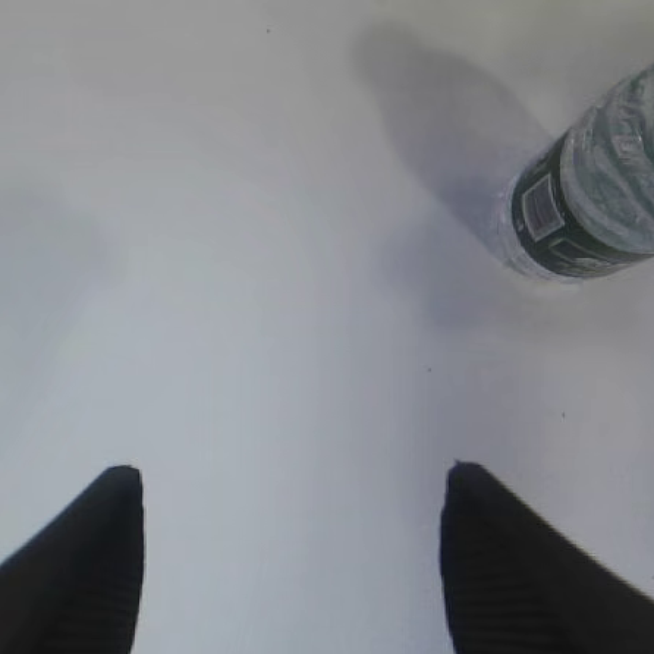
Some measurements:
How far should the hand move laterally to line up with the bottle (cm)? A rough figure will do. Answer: My estimate is 11cm to the right.
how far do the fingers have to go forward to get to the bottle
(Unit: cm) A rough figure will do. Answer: Looks like 13cm.
